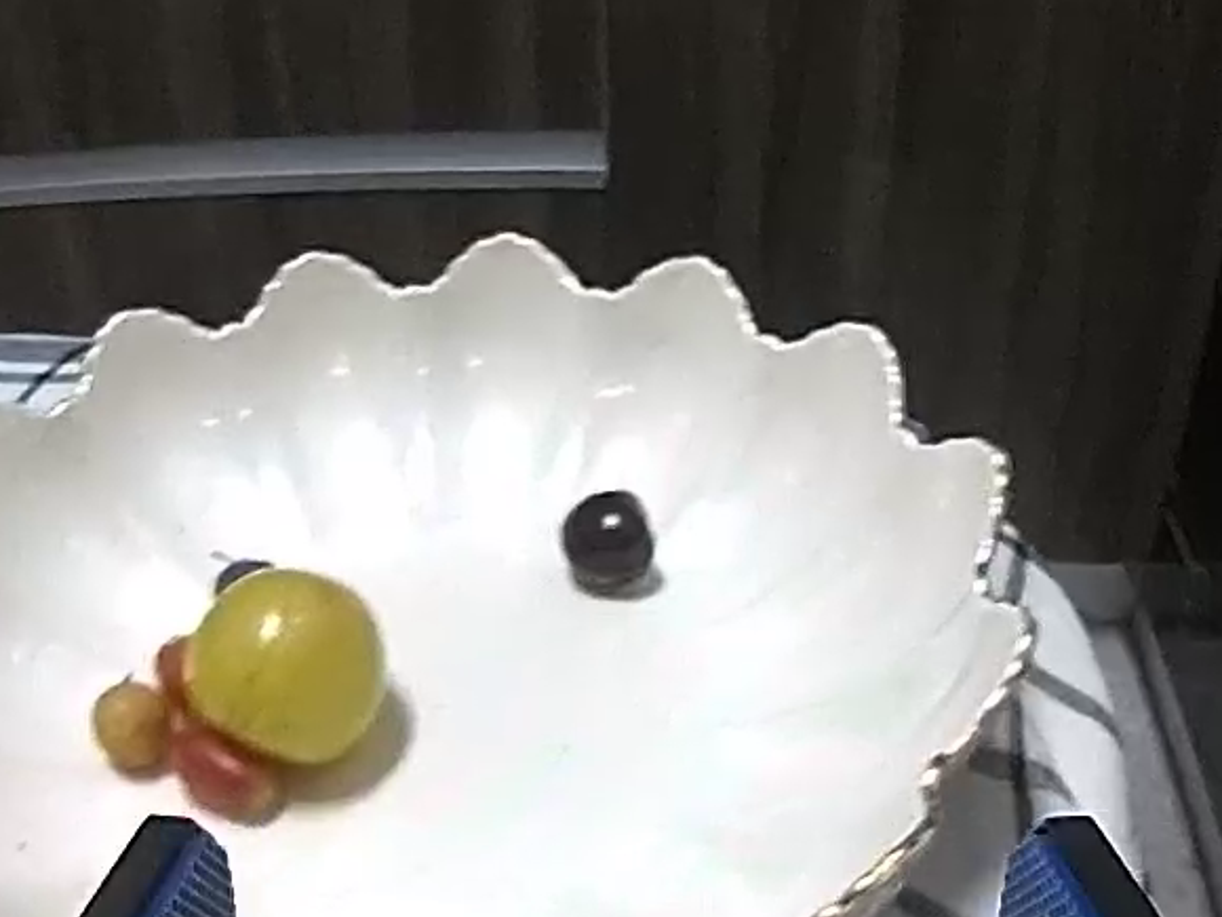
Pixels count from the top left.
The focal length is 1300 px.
Prompt: From the camera's own point of view, is the yellow-green round fruit at (287, 665) toward its left or right?
Response: left

Prompt: Hooking the yellow-green round fruit at (287, 665) and towing it rightward across the picture would take it which way, toward the centre or away from the centre?
Response: toward the centre

